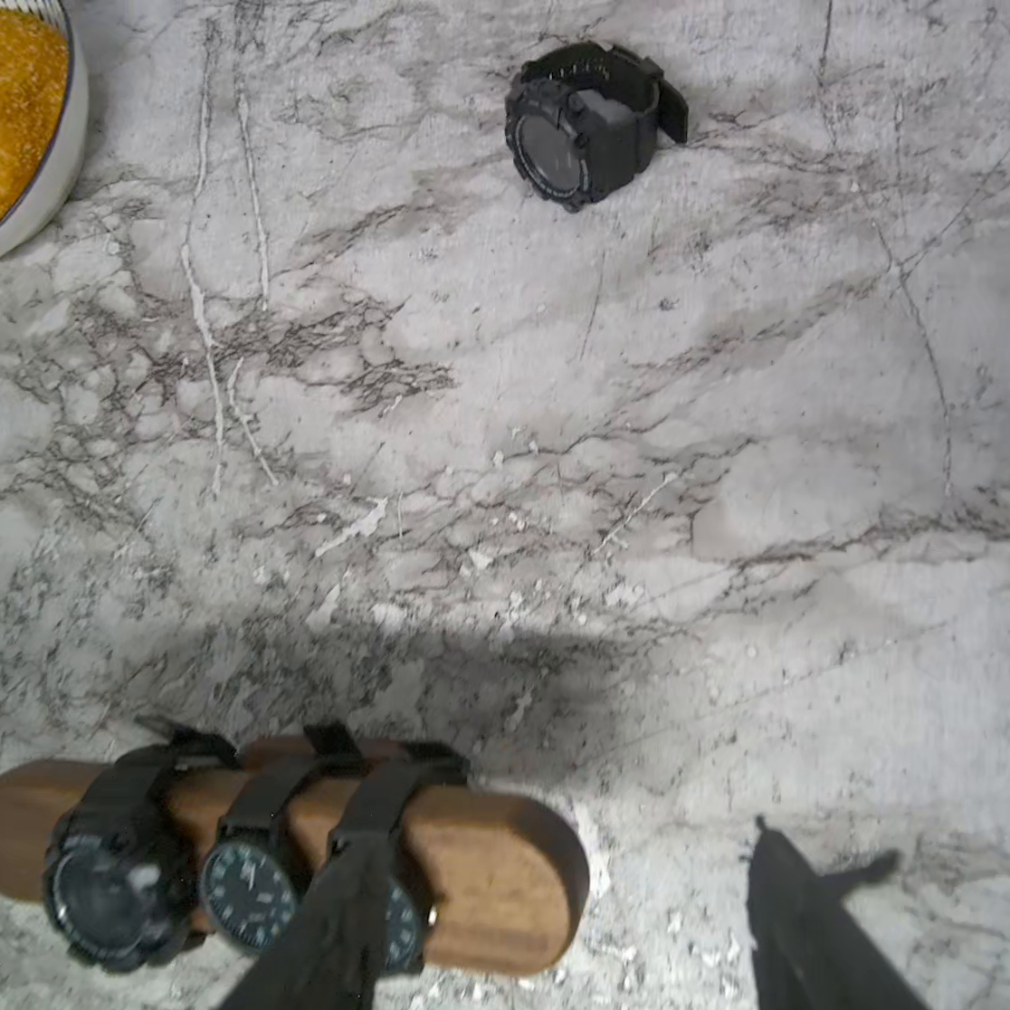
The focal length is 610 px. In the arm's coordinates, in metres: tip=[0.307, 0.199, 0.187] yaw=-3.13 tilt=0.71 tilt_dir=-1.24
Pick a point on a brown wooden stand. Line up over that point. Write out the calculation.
Brown wooden stand: at (499, 853)
Spot straight below the gripper: (678, 742)
Offset right in the image ~ -0.048 m
Offset up in the image ~ -0.024 m
Image right, in the arm's axes = (cos(yaw), sin(yaw)) = (cos(-3.13), sin(-3.13)) = (-1.000, -0.012)
Image up, in the arm's axes = (-sin(yaw), cos(yaw)) = (0.012, -1.000)
Move = offset right * image right + offset up * image up = -0.048 * (-1.000, -0.012) + (-0.024) * (0.012, -1.000) = (0.048, 0.025) m
Goal = tip + move = (0.307, 0.199) + (0.048, 0.025) = (0.355, 0.224) m
Distance to move = sqrt(0.048**2 + 0.025**2) = 0.054 m
Lined up to begin with (within 0.02 m)? 0.054 >= 0.02, so no
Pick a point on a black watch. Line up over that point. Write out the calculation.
Black watch: at (595, 103)
Spot straight below the gripper: (678, 742)
Offset right in the image ~ -0.027 m
Offset up in the image ~ 0.269 m
Image right, in the arm's axes = (cos(yaw), sin(yaw)) = (cos(-3.13), sin(-3.13)) = (-1.000, -0.012)
Image up, in the arm's axes = (-sin(yaw), cos(yaw)) = (0.012, -1.000)
Move = offset right * image right + offset up * image up = -0.027 * (-1.000, -0.012) + 0.269 * (0.012, -1.000) = (0.030, -0.269) m
Goal = tip + move = (0.307, 0.199) + (0.030, -0.269) = (0.337, -0.070) m
Distance to move = sqrt(0.030**2 + (-0.269)**2) = 0.271 m
Lined up to begin with (within 0.02 m)? 0.271 >= 0.02, so no
